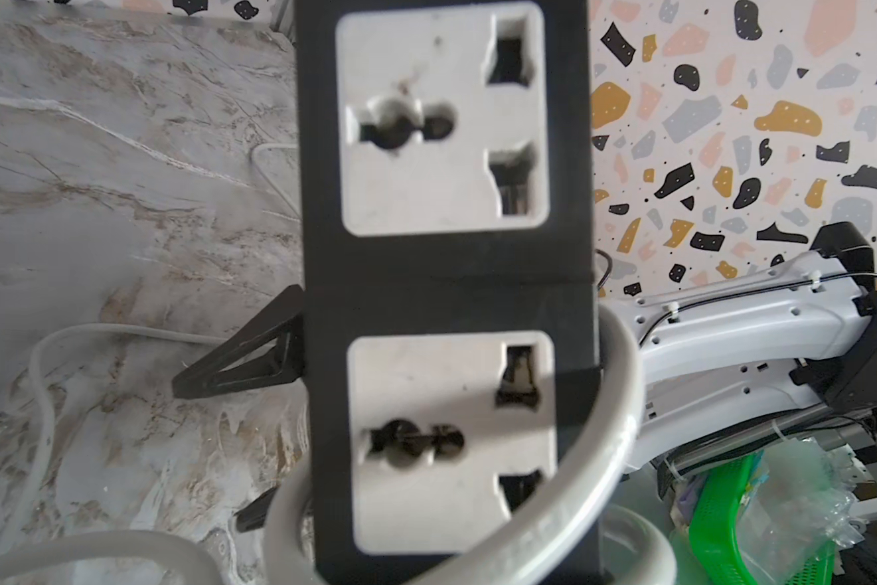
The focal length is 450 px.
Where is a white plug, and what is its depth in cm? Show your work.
Pixel: (439, 72)
Endpoints: (341, 123), (546, 114)
Span in pixels = √((546 − 341)² + (123 − 114)²) = 205 px
Actual span ≈ 3.1 cm
Distance = focal length × actual span / span in pixels = 450 × 3.1 / 205 = 6.8 cm
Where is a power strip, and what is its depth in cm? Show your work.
Pixel: (453, 377)
Endpoints: (306, 265), (589, 255)
Span in pixels = √((589 − 306)² + (265 − 255)²) = 283 px
Actual span ≈ 4.3 cm
Distance = focal length × actual span / span in pixels = 450 × 4.3 / 283 = 6.8 cm
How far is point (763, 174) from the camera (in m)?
0.61
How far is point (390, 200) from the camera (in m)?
0.07
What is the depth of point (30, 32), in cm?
45.4
